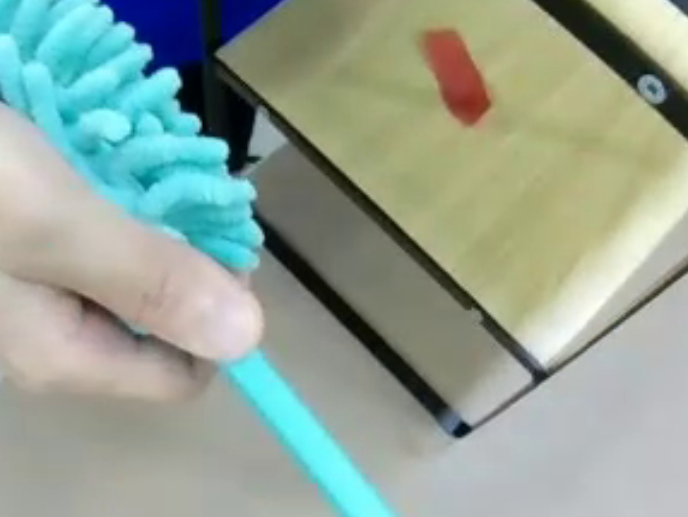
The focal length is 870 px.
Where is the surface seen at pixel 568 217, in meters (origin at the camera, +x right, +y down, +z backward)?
(0.098, -0.018, -0.372)

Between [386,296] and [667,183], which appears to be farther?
[386,296]

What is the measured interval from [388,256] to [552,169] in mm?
172

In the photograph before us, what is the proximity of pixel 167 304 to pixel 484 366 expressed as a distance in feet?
1.135

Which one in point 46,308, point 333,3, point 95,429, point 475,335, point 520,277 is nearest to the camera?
point 46,308

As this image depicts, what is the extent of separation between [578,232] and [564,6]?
18.5 cm

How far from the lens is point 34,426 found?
0.477m

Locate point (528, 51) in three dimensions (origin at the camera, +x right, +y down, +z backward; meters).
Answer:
(0.088, -0.097, -0.400)

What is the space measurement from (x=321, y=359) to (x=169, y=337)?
310 mm

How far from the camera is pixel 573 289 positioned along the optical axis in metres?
0.361

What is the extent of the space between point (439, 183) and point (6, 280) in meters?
0.214

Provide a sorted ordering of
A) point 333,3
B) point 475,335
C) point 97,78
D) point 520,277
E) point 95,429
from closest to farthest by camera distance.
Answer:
1. point 97,78
2. point 520,277
3. point 333,3
4. point 95,429
5. point 475,335

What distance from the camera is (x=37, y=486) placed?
1.525 feet

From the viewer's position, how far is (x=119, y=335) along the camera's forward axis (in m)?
0.215

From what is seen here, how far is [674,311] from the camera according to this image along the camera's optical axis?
21.22 inches

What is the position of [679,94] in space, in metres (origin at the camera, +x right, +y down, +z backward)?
(0.076, -0.037, -0.187)

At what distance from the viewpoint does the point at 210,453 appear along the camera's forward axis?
0.482 m

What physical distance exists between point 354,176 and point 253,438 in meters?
0.189

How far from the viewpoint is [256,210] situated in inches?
21.14

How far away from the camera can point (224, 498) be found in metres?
0.474

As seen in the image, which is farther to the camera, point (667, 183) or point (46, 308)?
point (667, 183)

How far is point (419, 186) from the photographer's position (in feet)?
1.214

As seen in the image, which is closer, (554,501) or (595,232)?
(595,232)
